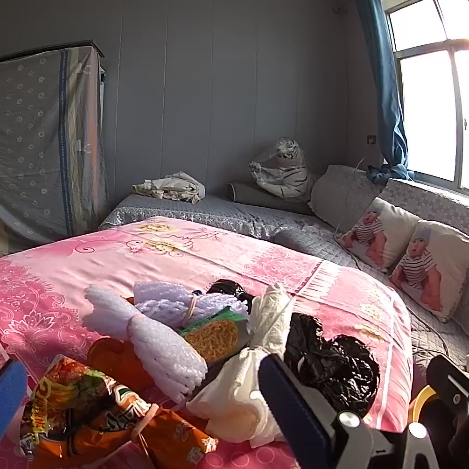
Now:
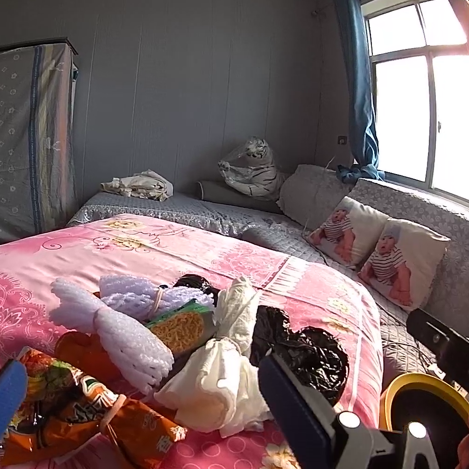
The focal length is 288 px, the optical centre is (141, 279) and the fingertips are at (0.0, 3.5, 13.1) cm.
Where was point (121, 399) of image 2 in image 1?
[153, 408]
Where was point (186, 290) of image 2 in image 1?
[221, 296]
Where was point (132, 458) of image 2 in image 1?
[161, 468]
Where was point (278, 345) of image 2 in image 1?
[311, 354]
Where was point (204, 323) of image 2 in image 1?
[238, 332]
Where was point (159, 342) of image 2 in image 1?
[193, 351]
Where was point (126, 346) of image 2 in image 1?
[160, 356]
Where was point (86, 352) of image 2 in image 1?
[119, 359]
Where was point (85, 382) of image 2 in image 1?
[118, 392]
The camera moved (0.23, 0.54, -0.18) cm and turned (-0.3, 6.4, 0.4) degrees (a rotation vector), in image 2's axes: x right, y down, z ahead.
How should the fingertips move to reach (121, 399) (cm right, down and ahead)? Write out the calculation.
Same point in image 1: (153, 408)
Lens distortion: too large to triangulate
Depth ≈ 18.0 cm
Right of the camera ≈ -1.4 cm
Down from the camera ≈ 8.0 cm
From the fingertips = (right, down, depth) - fingertips = (-1.4, 8.0, 18.0) - (0.0, 3.5, 13.1) = (-1.4, 4.5, 4.9) cm
Between the fingers? no
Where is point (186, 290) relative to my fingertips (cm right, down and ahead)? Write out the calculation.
Same point in image 1: (221, 296)
Lens distortion: small
Corrected for the turn = (221, 296) rotated by (0.3, -6.4, -0.4) degrees = (187, 294)
Disparity in y = 294 - 290 = 4 px, too small to triangulate
Depth ≈ 32.1 cm
Right of the camera ≈ 5.1 cm
Down from the camera ≈ 1.1 cm
From the fingertips = (right, down, depth) - fingertips = (5.1, 1.1, 32.1) - (0.0, 3.5, 13.1) = (5.1, -2.4, 19.0) cm
Between the fingers? no
